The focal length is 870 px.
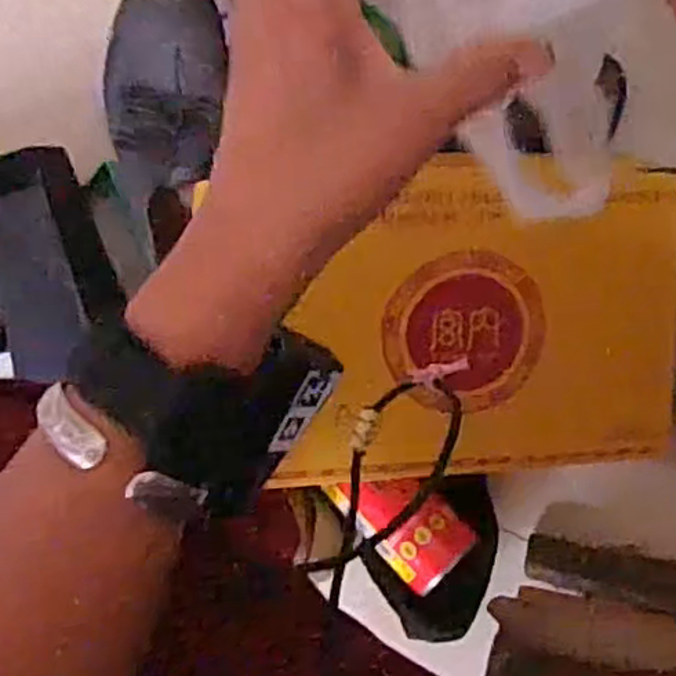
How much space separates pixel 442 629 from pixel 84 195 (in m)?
0.476

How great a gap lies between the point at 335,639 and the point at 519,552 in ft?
1.017

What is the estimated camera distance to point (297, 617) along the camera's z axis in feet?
1.420

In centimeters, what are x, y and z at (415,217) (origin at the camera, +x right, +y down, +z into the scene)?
(5.0, -7.7, 54.2)

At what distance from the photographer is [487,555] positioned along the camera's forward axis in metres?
0.671

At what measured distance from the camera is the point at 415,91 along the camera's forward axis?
0.937ft

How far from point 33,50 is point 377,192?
2.142 ft

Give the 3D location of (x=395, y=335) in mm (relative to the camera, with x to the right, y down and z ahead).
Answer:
(38, -2, 558)

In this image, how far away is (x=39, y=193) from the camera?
756 millimetres

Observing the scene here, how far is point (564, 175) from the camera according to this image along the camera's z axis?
1.353 ft

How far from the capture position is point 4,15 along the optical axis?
82.8 centimetres

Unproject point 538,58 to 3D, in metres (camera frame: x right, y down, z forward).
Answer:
(0.070, -0.098, 0.293)

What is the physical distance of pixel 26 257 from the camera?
759mm

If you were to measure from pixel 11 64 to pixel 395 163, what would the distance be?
0.661 meters

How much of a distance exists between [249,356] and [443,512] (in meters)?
0.419

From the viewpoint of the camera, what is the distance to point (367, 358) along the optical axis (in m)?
0.558

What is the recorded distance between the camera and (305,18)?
0.897 ft
